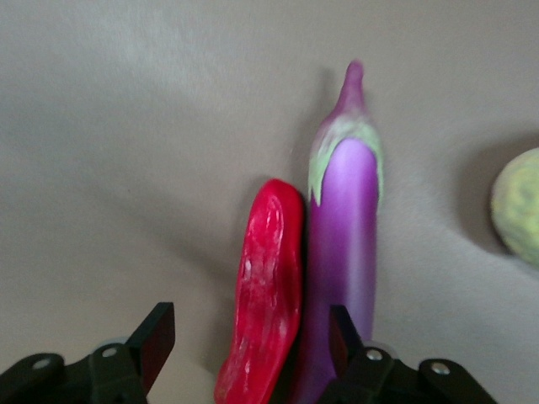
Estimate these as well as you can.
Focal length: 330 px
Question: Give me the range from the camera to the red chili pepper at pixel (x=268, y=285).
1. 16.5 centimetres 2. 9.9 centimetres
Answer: 1

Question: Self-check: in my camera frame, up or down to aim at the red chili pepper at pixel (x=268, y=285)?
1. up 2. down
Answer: 1

